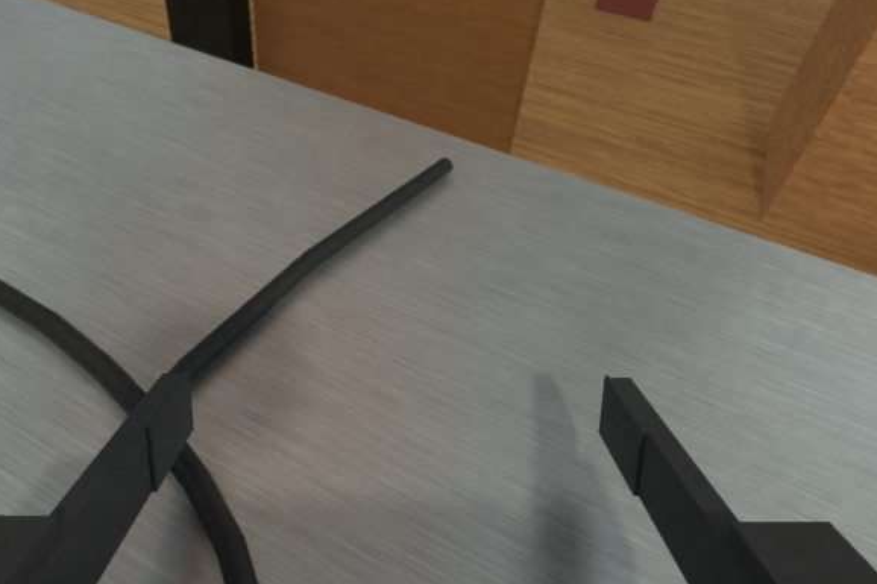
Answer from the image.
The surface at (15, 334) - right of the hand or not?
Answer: No
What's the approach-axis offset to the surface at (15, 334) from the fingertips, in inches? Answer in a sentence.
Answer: The approach-axis offset between the TCP and the surface at (15, 334) is 1.3in.
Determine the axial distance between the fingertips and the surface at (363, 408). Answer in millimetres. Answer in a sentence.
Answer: Ignoring sideways offset, the surface at (363, 408) is ahead of the fingertips along the tool axis by 20mm.
